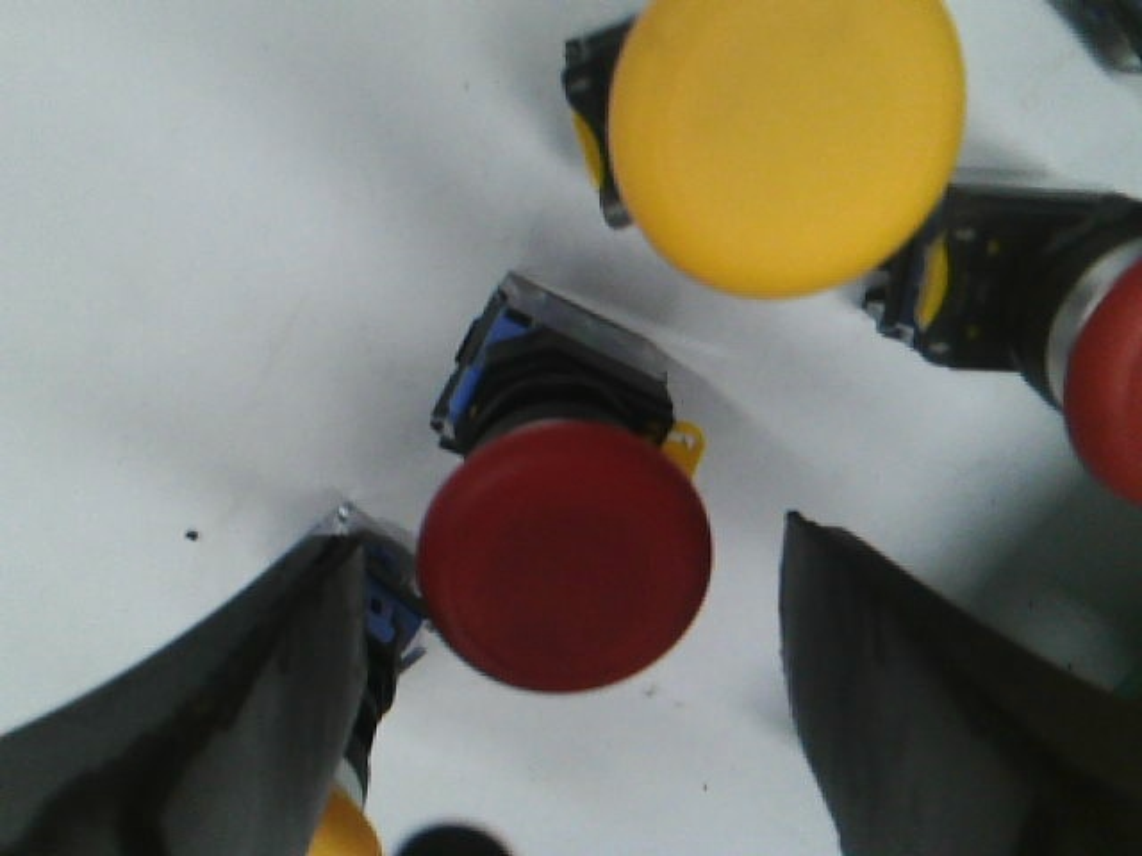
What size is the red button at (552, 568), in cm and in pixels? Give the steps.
Actual span: about 3.8 cm
Edges: (463, 658), (664, 457)
Span in pixels = sqrt((664 - 463)^2 + (658 - 457)^2) = 284 px
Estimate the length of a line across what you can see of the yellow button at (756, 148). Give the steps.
Actual span: about 3.7 cm
Edges: (611, 148), (957, 148)
Span in pixels = 957 - 611 = 346 px
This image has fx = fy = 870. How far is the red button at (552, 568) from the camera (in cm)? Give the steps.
Depth = focal length * actual span / span in pixels = 870 * 3.8 / 284 = 11.6 cm
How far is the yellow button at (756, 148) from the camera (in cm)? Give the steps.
Depth = focal length * actual span / span in pixels = 870 * 3.7 / 346 = 9.3 cm
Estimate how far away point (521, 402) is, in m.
0.146
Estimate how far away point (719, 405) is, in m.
0.188
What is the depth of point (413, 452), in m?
0.187
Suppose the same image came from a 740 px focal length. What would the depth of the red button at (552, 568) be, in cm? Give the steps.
Depth = focal length * actual span / span in pixels = 740 * 3.8 / 284 = 9.9 cm
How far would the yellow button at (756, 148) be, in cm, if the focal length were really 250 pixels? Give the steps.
Depth = focal length * actual span / span in pixels = 250 * 3.7 / 346 = 2.7 cm
